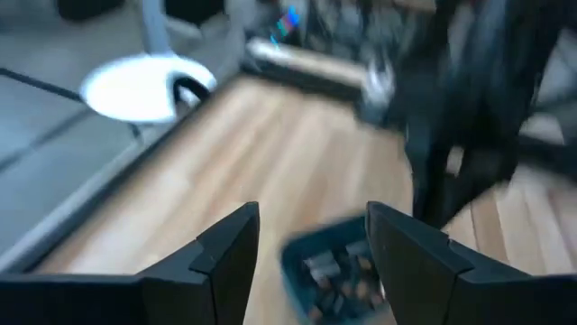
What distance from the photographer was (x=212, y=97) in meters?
0.59

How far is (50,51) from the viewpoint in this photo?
239.1cm

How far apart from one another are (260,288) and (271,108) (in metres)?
0.36

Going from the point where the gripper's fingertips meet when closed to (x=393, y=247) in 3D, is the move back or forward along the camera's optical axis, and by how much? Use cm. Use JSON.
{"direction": "back", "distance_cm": 2.5}

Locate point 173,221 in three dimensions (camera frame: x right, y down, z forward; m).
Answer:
(-0.156, 0.076, 0.390)

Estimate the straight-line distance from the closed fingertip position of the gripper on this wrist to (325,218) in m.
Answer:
0.32

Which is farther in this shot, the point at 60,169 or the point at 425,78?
the point at 60,169

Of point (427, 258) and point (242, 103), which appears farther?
point (242, 103)

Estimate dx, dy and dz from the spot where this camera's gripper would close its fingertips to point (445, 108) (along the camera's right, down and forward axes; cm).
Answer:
(7.7, -5.1, 5.3)

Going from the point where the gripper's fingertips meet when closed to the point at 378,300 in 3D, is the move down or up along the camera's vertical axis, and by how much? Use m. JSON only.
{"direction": "down", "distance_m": 0.140}

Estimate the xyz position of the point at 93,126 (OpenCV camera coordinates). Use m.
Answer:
(-1.206, -0.234, 1.771)

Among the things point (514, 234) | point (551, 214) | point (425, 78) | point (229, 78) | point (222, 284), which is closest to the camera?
point (222, 284)

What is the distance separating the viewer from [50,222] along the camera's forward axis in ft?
1.17

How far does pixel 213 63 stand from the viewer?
8.317ft

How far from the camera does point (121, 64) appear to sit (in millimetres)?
1039

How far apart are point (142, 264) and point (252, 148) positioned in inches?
9.65

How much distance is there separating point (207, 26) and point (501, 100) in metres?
3.30

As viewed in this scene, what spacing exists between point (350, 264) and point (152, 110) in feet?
2.51

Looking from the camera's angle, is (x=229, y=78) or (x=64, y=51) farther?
(x=64, y=51)

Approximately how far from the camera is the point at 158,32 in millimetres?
2217

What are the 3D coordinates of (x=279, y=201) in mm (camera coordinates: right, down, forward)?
(-17, 54, 433)

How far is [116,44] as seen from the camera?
257.9 centimetres

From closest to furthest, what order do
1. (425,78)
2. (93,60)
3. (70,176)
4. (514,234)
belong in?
1. (425,78)
2. (514,234)
3. (70,176)
4. (93,60)

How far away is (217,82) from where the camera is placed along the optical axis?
0.62 m

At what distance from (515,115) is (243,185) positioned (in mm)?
345

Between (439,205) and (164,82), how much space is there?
0.99 metres

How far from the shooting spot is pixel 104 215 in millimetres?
385
